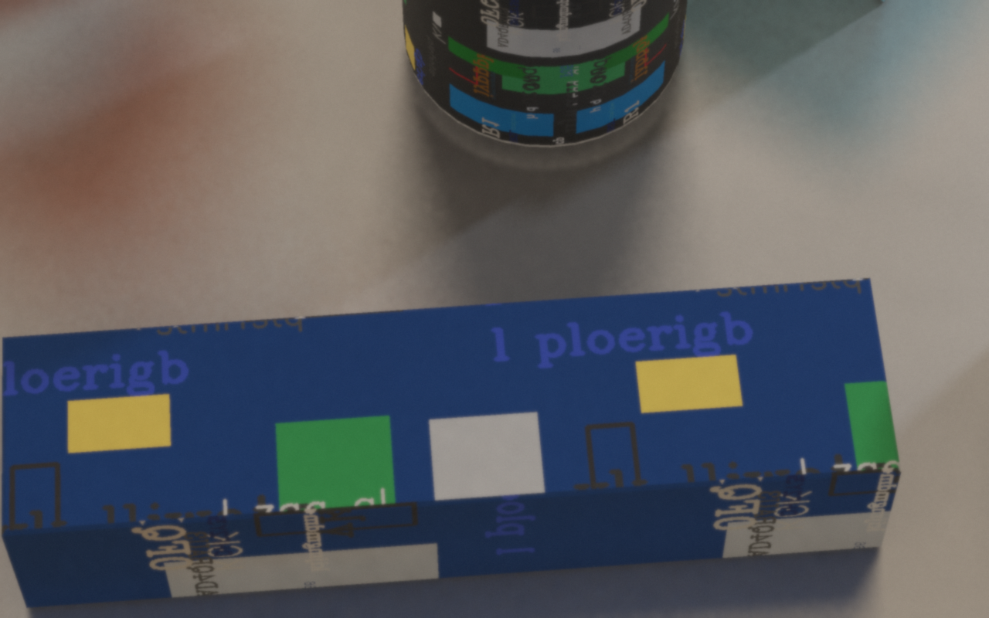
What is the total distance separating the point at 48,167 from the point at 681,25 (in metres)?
0.150

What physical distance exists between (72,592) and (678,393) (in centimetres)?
13.5

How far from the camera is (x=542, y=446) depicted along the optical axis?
2.004 feet

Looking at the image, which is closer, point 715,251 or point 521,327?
point 521,327

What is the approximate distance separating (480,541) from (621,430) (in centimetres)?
3.9

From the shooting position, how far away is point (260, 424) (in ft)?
2.013

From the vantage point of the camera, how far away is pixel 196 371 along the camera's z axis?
2.033 feet

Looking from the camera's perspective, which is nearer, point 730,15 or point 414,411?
point 414,411

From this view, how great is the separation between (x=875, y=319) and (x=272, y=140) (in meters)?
0.153

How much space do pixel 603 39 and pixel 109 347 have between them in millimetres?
128

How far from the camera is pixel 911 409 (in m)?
0.658

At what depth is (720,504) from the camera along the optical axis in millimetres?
616

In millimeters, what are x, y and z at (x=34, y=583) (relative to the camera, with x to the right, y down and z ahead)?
(-97, 58, 623)

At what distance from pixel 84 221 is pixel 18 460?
0.088 metres

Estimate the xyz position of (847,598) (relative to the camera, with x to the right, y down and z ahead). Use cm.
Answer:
(7.5, 6.2, 63.5)

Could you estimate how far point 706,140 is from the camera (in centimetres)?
69.2

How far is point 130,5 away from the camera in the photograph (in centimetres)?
71.1

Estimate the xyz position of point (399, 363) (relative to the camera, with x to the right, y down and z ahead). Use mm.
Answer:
(-20, 11, 620)

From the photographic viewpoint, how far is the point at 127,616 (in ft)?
2.080

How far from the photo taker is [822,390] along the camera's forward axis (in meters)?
0.617
